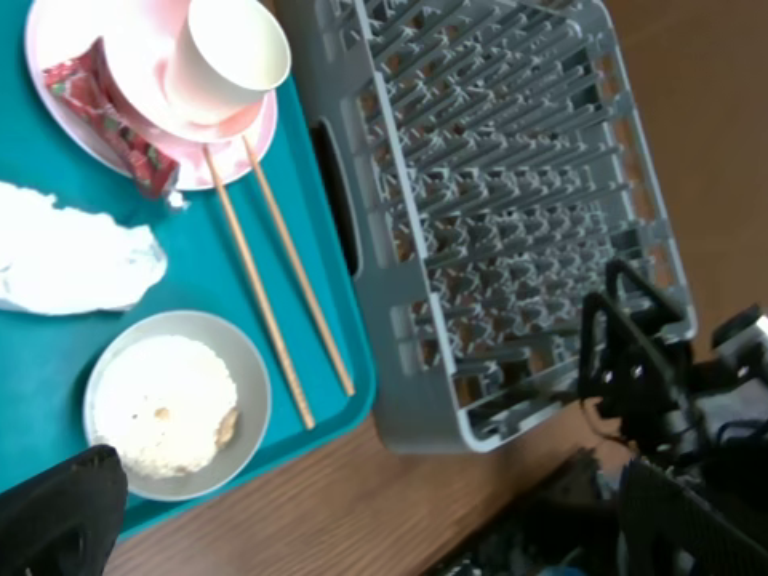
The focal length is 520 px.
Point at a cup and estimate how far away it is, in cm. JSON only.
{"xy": [229, 64], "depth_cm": 35.2}
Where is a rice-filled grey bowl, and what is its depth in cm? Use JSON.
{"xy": [192, 325], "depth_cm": 37.4}
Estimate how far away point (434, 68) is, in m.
0.599
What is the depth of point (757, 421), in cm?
38.4
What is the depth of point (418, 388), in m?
0.441
